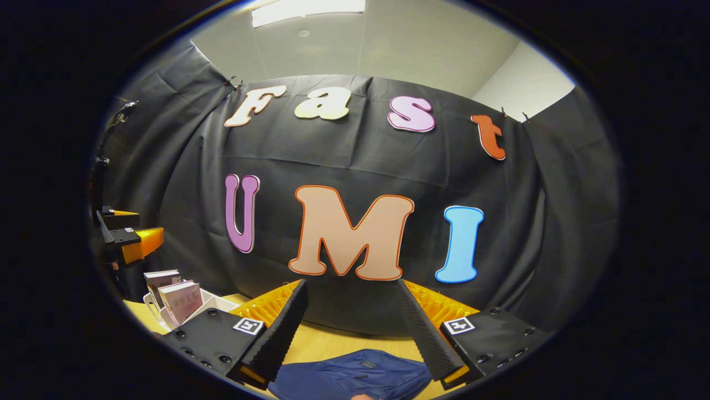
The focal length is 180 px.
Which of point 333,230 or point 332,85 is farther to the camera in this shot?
point 332,85

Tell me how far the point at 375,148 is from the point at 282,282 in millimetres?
592

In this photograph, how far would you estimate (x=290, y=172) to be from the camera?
1.686 ft

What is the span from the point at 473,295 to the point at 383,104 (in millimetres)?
882

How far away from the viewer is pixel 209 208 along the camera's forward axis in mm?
510

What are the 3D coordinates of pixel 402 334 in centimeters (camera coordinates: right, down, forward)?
(17.9, 55.5, 47.8)

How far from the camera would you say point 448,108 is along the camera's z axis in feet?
1.93

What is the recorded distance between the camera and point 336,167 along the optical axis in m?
0.52

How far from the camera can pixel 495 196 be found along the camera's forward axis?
19.43 inches

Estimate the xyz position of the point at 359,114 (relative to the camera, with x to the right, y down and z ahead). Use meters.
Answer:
(0.013, -0.367, 0.561)

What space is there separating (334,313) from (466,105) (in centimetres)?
114.3

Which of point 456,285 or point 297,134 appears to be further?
point 297,134

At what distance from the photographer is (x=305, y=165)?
52.0 centimetres

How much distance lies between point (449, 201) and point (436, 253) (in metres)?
0.19

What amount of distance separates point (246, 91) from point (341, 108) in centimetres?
56.8

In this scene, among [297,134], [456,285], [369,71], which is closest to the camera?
[456,285]

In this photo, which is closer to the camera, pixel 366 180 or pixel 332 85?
pixel 366 180

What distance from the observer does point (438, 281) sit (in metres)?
0.46

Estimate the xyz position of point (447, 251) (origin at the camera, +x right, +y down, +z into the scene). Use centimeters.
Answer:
(27.9, 16.0, 47.0)

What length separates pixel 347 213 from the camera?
486 millimetres

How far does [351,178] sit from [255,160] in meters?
0.34

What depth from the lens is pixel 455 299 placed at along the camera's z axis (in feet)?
1.47

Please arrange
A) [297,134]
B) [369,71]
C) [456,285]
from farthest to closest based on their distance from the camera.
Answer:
[369,71]
[297,134]
[456,285]
